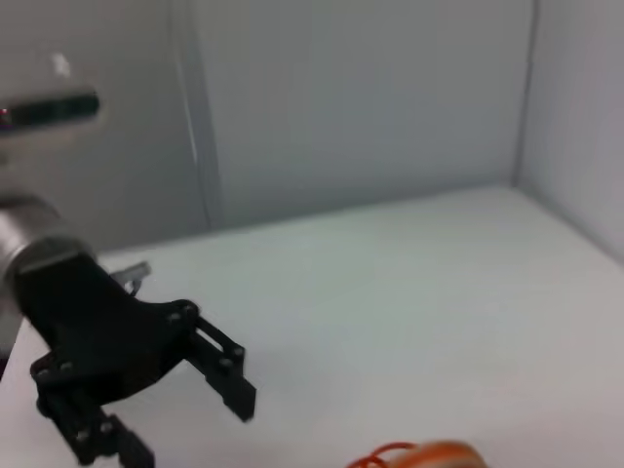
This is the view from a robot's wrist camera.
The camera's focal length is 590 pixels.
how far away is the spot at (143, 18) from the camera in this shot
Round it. Its depth is about 103 centimeters.
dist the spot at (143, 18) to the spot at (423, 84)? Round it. Somewhere around 53 centimeters.
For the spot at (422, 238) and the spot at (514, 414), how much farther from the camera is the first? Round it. Just about 28 centimeters.
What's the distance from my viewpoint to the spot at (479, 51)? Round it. I'd say 77 centimeters.
